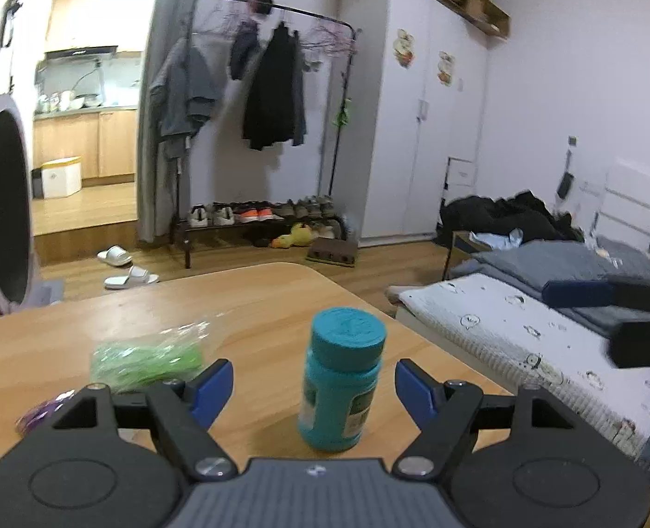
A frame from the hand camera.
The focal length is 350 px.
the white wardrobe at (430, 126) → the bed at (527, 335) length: 198.3 cm
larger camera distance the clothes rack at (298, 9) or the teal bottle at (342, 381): the clothes rack
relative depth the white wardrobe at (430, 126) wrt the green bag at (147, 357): 194.0 cm
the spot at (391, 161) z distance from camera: 208.6 cm
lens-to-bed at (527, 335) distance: 51.9 cm
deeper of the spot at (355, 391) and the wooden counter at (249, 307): the wooden counter at (249, 307)
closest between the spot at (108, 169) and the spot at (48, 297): the spot at (48, 297)
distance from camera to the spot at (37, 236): 146.2 cm
